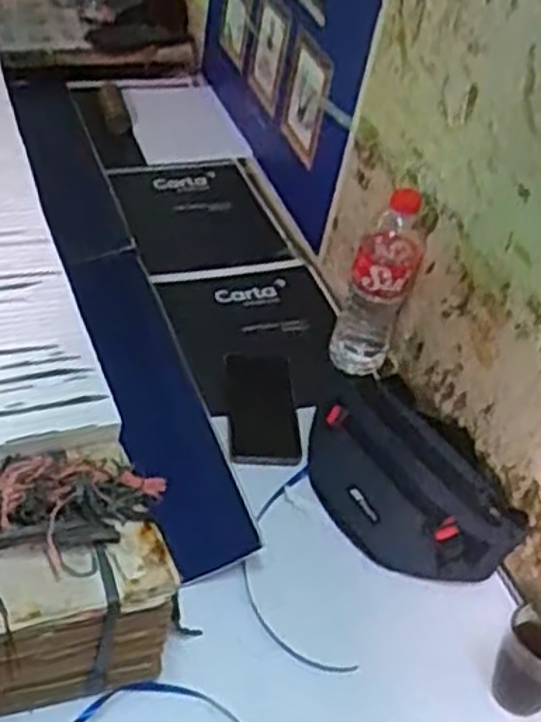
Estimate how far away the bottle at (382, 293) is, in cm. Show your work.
Edge pixels: (411, 186), (349, 376)
True size ~ 23.2 cm
Size in the image = sqrt((411 - 349)**2 + (376 - 186)**2) = 200 px
Focal length ~ 880 px
Distance = focal length * true size / size in the image = 880 * 23.2 / 200 = 102.1 cm
